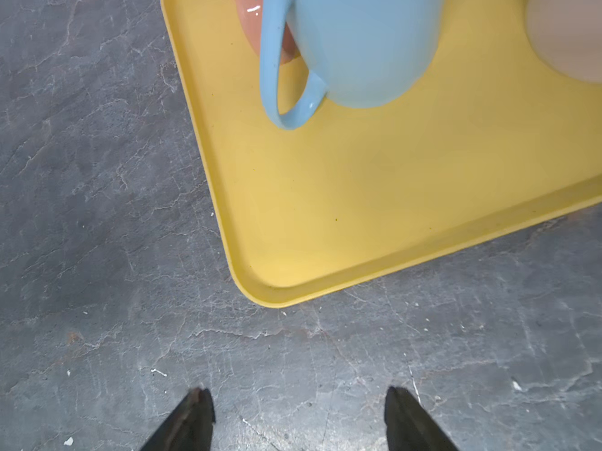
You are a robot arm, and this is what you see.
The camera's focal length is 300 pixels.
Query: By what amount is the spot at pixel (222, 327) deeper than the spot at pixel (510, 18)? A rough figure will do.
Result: ~5 cm
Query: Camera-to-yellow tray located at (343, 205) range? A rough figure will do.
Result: ~19 cm
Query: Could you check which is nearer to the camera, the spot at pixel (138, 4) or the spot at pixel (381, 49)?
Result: the spot at pixel (381, 49)
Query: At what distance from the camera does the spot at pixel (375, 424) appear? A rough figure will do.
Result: ~18 cm
